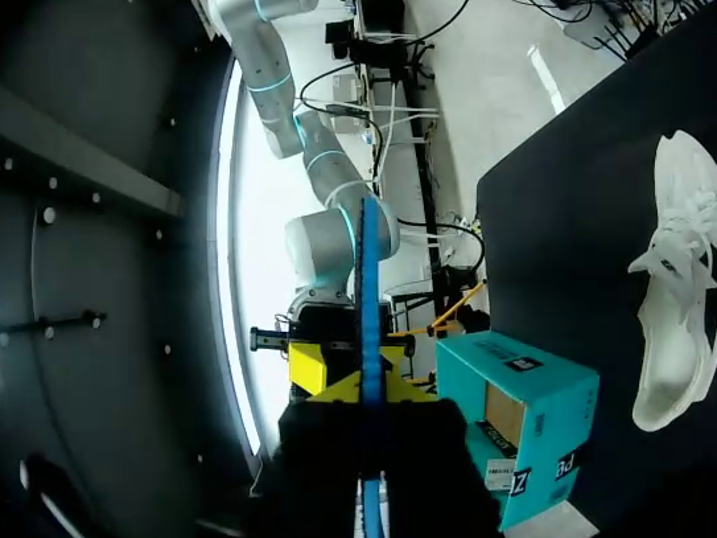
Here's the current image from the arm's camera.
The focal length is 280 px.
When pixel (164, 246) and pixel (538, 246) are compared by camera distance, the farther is pixel (164, 246).
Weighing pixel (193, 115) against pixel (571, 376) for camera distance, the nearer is pixel (571, 376).
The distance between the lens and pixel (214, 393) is 9 ft.
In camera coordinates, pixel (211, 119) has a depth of 10 ft.
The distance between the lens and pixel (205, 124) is 10 ft.
